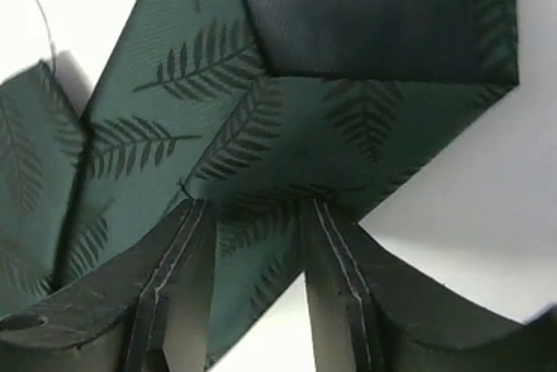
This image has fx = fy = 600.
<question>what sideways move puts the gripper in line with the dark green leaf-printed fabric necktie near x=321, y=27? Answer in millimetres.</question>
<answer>16mm right</answer>
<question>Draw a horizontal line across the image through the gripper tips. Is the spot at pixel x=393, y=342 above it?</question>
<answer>no</answer>
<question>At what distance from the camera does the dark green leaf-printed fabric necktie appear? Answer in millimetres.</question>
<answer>127mm</answer>
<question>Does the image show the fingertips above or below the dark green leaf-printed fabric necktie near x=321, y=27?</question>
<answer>below</answer>
